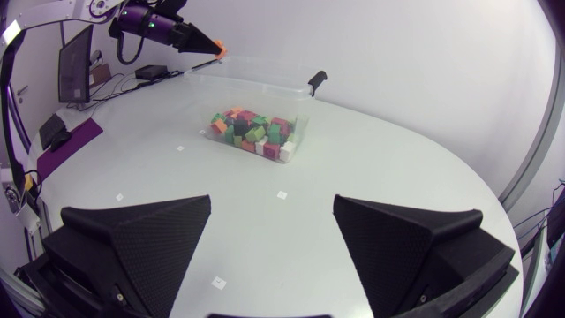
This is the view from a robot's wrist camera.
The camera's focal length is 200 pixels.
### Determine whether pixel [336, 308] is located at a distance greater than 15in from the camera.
no

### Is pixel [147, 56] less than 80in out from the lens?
yes

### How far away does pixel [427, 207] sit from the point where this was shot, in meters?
Close to 0.332m.

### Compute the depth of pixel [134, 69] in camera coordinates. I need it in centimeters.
Somewhere near 123.9cm.

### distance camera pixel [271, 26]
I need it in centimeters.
Depth: 65.0cm.

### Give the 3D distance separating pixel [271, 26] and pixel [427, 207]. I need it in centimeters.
Best guess: 74.8cm.

